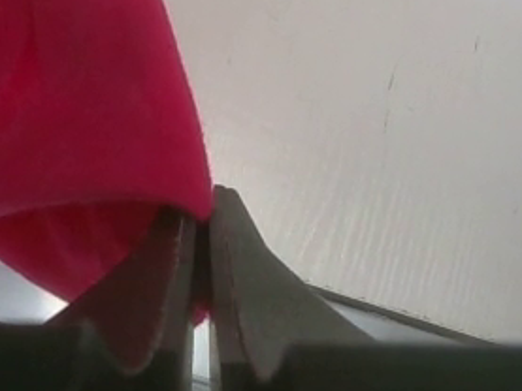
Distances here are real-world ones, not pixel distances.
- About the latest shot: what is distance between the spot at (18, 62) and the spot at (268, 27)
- About 11.0 centimetres apart.
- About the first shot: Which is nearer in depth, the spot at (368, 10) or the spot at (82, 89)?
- The spot at (82, 89) sits closer.
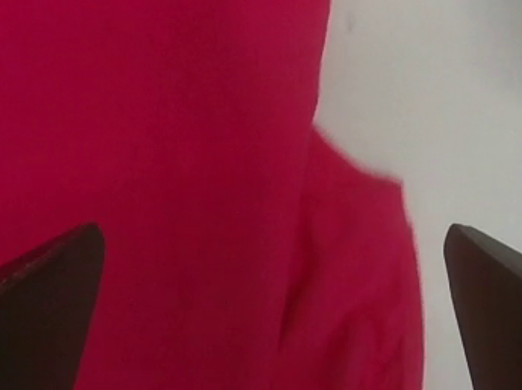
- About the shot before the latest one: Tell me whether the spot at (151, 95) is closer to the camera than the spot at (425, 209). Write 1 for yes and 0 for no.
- 1
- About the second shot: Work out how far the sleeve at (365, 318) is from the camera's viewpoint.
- The sleeve at (365, 318) sits about 31.3 centimetres away.
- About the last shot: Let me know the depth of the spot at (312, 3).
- Roughly 34.1 centimetres.
